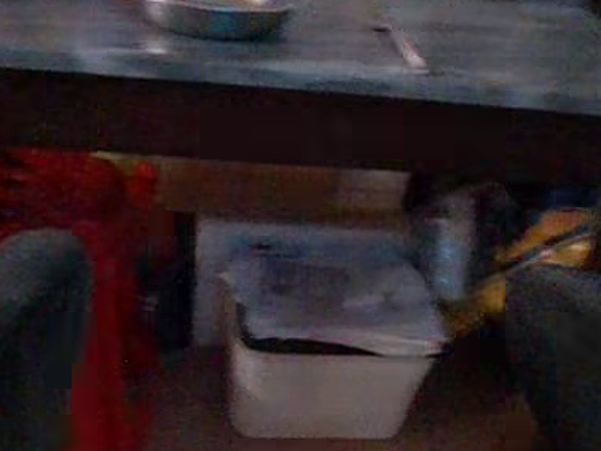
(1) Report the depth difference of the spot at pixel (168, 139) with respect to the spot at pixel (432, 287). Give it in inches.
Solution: about -22.1 inches
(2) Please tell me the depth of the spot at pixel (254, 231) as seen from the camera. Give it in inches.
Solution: about 42.9 inches
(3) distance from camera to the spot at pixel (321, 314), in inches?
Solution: about 38.1 inches
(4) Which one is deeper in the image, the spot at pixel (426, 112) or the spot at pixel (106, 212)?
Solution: the spot at pixel (106, 212)
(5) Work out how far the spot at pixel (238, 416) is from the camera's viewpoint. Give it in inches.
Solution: about 41.3 inches
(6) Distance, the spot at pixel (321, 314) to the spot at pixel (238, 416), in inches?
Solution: about 9.4 inches
